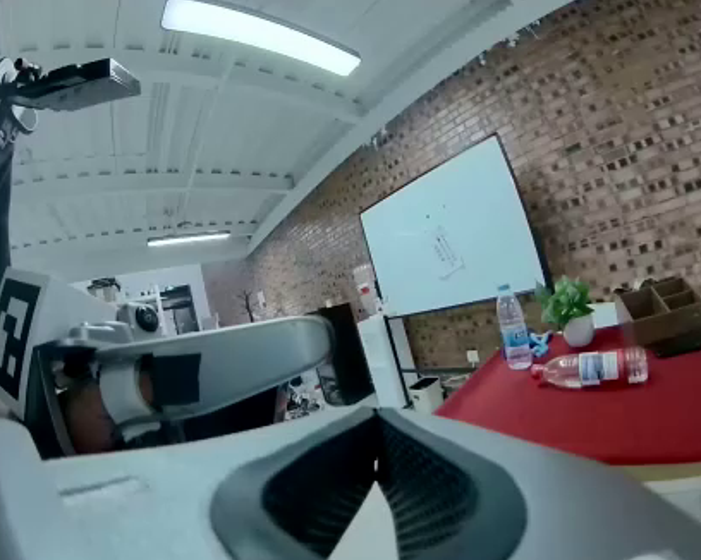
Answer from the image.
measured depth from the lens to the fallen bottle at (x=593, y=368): 0.35 m.
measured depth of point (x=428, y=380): 2.16 m.
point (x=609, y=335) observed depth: 0.51 m.
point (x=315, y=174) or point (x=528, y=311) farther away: Point (x=315, y=174).
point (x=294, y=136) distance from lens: 2.75 m.
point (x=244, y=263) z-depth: 5.53 m.
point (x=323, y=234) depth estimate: 3.13 m.
